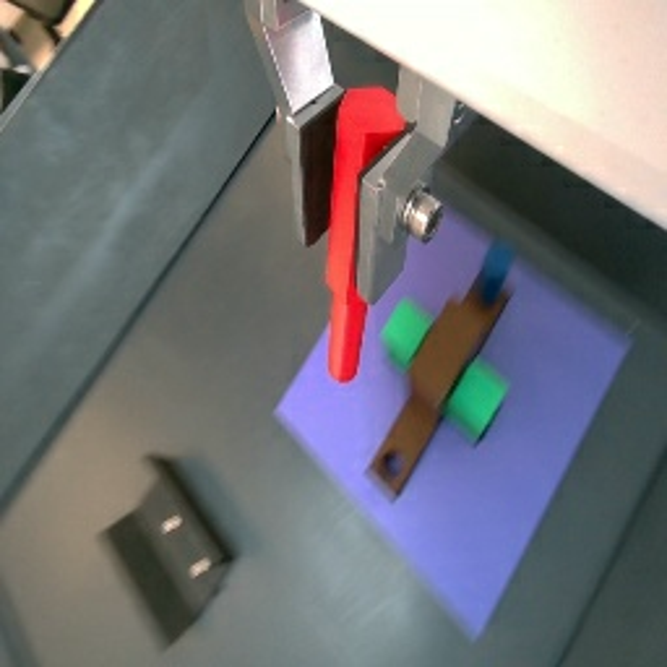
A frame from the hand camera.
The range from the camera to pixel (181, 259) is 543 mm.
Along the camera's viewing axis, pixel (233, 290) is 514 mm out.
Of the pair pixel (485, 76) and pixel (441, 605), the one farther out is pixel (441, 605).
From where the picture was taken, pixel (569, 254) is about 438 mm away.
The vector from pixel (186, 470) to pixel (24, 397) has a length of 221 mm.
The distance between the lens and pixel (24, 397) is 498 mm.
